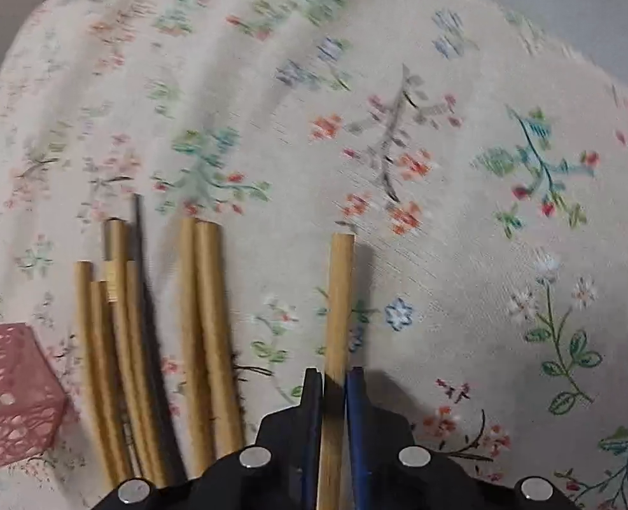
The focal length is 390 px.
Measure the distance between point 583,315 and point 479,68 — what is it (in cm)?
9.0

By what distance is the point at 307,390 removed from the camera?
0.356ft

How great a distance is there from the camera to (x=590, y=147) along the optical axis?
0.334ft

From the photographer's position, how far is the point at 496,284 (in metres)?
0.113

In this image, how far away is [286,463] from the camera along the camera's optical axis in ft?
0.263

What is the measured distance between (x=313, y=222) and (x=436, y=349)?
2.38 inches

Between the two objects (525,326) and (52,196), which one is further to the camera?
(52,196)

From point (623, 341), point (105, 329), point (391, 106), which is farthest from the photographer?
point (105, 329)

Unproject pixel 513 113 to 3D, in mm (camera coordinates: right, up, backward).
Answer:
(65, 49, -113)

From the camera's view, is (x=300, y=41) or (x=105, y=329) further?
(x=105, y=329)

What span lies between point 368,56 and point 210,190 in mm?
82

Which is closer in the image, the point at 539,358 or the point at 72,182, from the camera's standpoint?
the point at 539,358

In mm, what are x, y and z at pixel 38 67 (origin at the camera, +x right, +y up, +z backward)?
(-228, 159, -237)

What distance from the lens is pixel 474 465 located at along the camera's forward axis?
0.110m

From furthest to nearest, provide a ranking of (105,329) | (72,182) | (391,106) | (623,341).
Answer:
(72,182) > (105,329) > (391,106) > (623,341)

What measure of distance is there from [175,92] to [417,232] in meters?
0.131

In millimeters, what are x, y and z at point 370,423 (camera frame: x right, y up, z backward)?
(14, -42, -91)

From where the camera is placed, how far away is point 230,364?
5.82 inches

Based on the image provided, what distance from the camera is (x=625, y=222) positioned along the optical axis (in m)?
0.096

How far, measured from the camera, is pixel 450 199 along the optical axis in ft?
0.394

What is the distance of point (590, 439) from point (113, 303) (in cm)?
20.9

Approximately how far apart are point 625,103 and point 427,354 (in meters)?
0.117

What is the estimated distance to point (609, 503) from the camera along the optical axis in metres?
0.087
